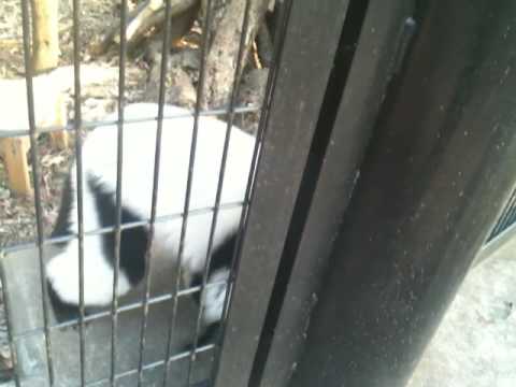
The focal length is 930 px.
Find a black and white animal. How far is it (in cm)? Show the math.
Pixel: (141, 206)
Edge pixels: (53, 303), (235, 127)
Size in pixels = √((235 − 53)² + (303 − 127)²) = 253 px
Physical size ≈ 105.0 cm
Depth = focal length × physical size / size in pixels = 930 × 105.0 / 253 = 386.0 cm
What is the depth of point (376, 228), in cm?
318.3
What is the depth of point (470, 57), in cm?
278.7
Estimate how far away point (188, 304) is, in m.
4.153
